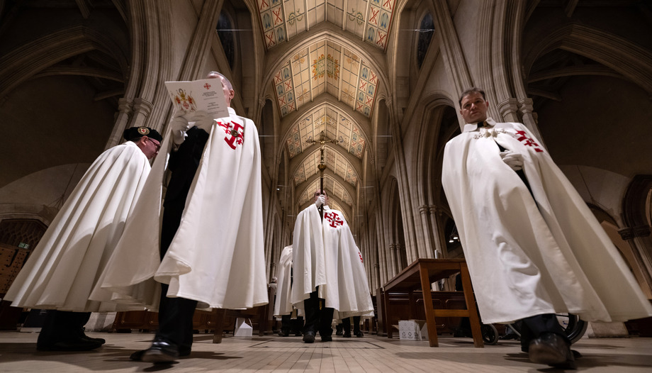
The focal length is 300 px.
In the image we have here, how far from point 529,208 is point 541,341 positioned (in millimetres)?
653

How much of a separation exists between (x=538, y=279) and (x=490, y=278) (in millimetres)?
256

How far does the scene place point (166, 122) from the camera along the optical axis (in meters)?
5.43

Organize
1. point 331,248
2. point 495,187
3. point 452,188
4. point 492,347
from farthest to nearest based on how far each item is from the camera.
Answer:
point 331,248
point 492,347
point 452,188
point 495,187

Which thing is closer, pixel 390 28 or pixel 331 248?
pixel 331 248

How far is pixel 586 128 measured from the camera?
33.0 feet

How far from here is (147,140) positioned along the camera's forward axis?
99.4 inches

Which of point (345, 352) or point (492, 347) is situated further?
point (492, 347)

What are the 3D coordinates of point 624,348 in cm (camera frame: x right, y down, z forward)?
(225, 122, 230)

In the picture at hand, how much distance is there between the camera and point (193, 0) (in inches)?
269

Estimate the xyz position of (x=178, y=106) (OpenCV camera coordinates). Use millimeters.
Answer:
(-773, -421, 1595)

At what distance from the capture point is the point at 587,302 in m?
1.37

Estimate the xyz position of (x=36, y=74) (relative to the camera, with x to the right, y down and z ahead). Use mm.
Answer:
(-7818, -3034, 8234)

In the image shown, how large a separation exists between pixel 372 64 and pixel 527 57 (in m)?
6.58

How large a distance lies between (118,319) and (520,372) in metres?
5.07

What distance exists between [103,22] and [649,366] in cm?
1041

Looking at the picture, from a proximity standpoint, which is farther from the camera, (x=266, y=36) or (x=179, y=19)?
(x=266, y=36)

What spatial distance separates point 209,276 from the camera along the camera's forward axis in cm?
142

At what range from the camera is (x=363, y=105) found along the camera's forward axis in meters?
15.8

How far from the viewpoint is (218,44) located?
8383mm

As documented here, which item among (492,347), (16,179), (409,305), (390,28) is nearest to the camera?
(492,347)

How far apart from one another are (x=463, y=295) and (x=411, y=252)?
164 inches

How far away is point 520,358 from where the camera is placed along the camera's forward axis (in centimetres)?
159
